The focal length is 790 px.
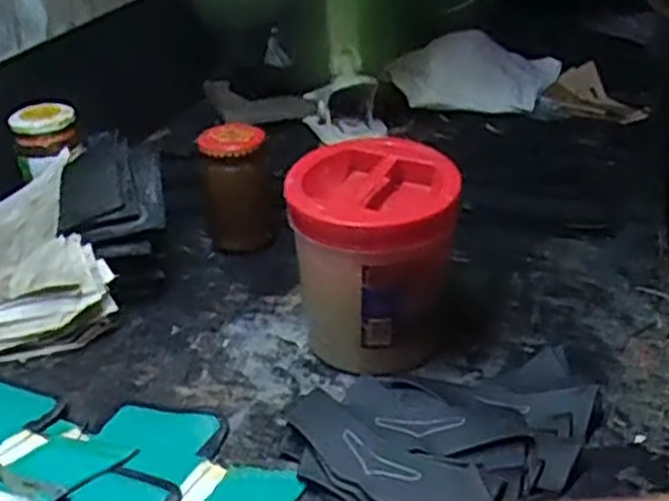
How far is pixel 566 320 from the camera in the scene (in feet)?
2.044

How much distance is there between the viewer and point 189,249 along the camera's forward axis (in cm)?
75.1

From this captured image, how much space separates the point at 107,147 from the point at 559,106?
22.96 inches

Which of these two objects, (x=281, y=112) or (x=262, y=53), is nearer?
(x=281, y=112)

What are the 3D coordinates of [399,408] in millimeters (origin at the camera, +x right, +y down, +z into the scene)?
(43, 103, 511)

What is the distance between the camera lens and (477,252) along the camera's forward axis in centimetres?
70.7

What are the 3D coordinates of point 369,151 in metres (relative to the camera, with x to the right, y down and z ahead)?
(0.026, -0.073, 0.581)

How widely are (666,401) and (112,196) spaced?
444mm

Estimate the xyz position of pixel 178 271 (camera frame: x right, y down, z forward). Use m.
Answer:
(-0.138, 0.019, 0.706)

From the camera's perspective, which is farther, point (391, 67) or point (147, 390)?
point (391, 67)

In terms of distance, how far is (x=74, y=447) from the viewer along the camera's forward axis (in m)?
0.516

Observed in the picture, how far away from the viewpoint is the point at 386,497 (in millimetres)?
460

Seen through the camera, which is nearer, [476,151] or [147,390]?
[147,390]

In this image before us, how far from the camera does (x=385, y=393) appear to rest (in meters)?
0.531

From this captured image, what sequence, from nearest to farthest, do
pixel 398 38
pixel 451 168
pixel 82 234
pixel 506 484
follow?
pixel 506 484, pixel 451 168, pixel 82 234, pixel 398 38

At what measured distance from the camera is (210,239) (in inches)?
29.69

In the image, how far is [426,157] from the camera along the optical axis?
21.95 inches

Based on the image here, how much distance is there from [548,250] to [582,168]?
6.41 inches

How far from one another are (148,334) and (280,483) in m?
0.202

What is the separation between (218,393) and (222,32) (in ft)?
2.407

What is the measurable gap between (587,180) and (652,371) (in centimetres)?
30.0

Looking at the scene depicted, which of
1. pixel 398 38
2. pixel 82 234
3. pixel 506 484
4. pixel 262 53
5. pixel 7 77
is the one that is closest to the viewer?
pixel 506 484

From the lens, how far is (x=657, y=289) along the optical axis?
25.70 inches
